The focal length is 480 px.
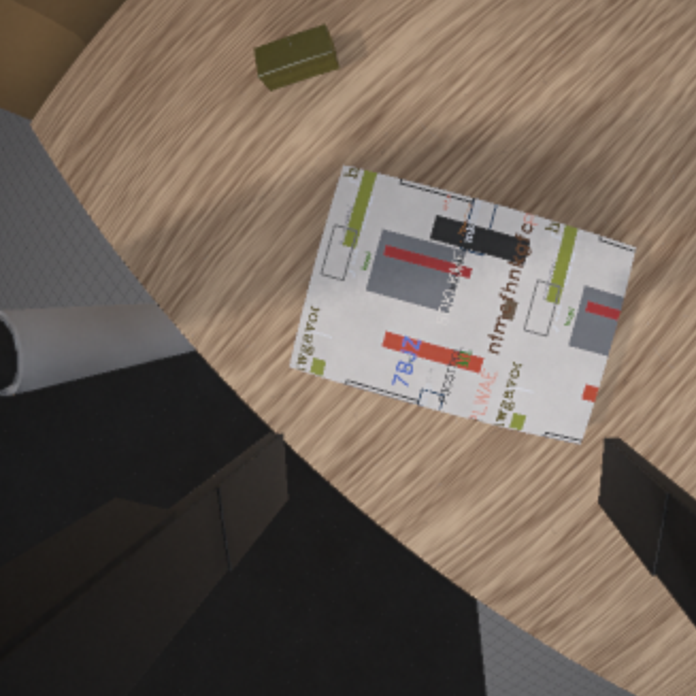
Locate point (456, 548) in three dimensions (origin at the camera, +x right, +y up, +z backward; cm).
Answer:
(8.4, -17.0, -37.1)

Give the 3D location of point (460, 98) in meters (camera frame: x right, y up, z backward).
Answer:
(0.082, 0.193, -0.326)

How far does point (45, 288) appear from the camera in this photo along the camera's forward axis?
1470mm

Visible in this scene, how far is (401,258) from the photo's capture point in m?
0.317

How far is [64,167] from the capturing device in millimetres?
408

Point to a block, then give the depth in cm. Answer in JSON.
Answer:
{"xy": [296, 58], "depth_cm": 31.8}

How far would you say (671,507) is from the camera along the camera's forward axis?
7.6cm

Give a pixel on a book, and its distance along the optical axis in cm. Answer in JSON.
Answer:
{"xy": [462, 305], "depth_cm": 31.2}

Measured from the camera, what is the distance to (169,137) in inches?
14.94

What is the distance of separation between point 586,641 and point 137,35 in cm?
73.6

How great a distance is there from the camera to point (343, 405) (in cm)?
37.4

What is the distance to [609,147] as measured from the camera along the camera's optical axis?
1.006 ft

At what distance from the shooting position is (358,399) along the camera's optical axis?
37.0 cm
